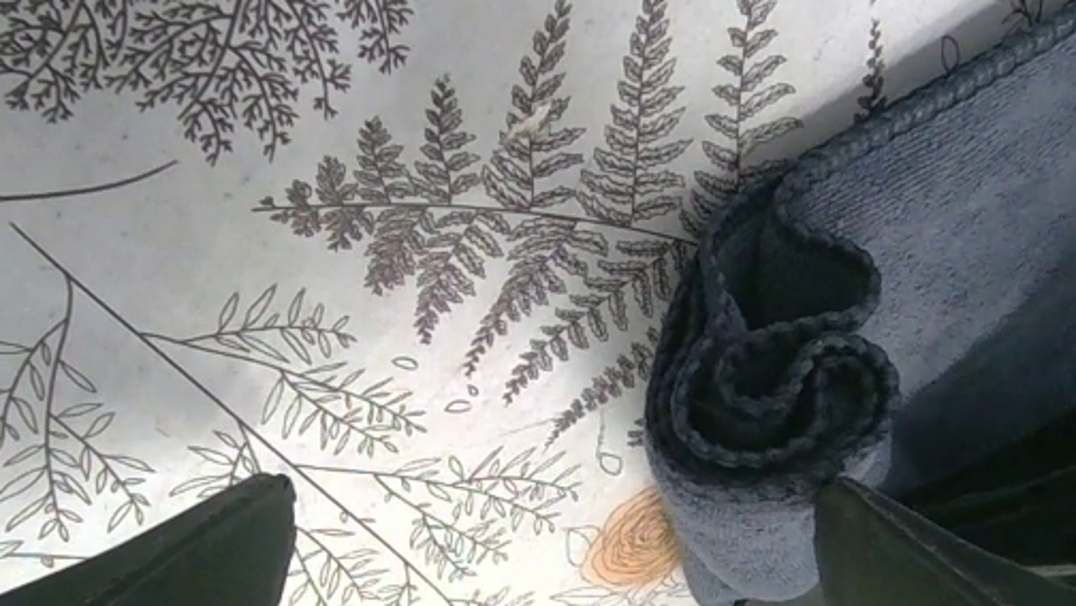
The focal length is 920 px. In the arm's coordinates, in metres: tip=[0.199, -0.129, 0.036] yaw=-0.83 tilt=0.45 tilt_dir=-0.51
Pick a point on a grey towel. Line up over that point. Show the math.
Grey towel: pixel (1070, 201)
Going straight down, the gripper lands at: (474, 364)
Error right in the image ≈ 0.133 m
Error up in the image ≈ 0.010 m
Image right, in the arm's axes = (cos(yaw), sin(yaw)) = (cos(-0.83), sin(-0.83)) = (0.675, -0.738)
Image up, in the arm's axes = (-sin(yaw), cos(yaw)) = (0.738, 0.675)
Move = error right * image right + error up * image up = 0.133 * (0.675, -0.738) + 0.010 * (0.738, 0.675) = (0.097, -0.091) m
Goal = tip + move = (0.199, -0.129) + (0.097, -0.091) = (0.296, -0.220) m
Distance to move = sqrt(0.097^2 + (-0.091)^2) = 0.133 m
Lined up to begin with (within 0.02 m)? 0.133 >= 0.02, so no
